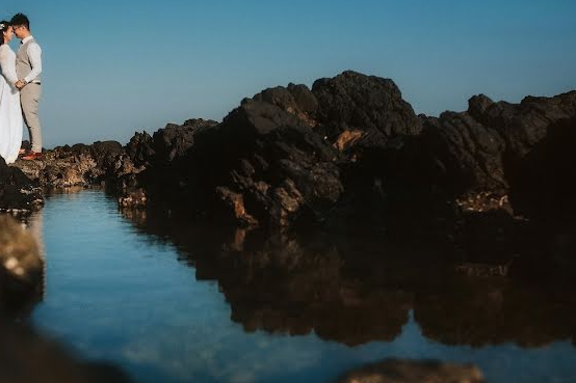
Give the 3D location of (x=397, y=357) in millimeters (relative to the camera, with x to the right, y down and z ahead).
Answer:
(759, 1156, 4656)

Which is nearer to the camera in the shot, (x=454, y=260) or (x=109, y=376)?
(x=109, y=376)

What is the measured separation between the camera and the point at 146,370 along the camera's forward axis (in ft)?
14.3

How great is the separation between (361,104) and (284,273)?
9281 millimetres

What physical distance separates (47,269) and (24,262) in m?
1.66

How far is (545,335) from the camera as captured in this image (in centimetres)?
542

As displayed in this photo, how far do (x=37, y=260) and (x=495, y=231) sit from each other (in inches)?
279

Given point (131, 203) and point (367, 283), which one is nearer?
point (367, 283)

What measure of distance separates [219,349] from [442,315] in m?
2.20

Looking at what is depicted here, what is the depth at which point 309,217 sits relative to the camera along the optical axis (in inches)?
508

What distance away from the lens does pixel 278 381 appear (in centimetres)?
426

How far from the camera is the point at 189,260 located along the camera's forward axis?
28.9 ft

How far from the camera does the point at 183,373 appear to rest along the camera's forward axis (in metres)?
4.34

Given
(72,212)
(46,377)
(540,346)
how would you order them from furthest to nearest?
(72,212), (540,346), (46,377)

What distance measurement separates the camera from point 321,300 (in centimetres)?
649

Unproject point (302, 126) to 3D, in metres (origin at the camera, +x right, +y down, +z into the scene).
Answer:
(0.28, -1.37, 14.18)

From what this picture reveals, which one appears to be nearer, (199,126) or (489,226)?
(489,226)

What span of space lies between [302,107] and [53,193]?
10410 millimetres

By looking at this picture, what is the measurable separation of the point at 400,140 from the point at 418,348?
8.82 meters

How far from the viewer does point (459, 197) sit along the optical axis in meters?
11.9

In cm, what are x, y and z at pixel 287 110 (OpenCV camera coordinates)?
(-3, -195, 1624)

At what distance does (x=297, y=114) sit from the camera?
16.6 meters

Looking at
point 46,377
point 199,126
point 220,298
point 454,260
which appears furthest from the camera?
point 199,126
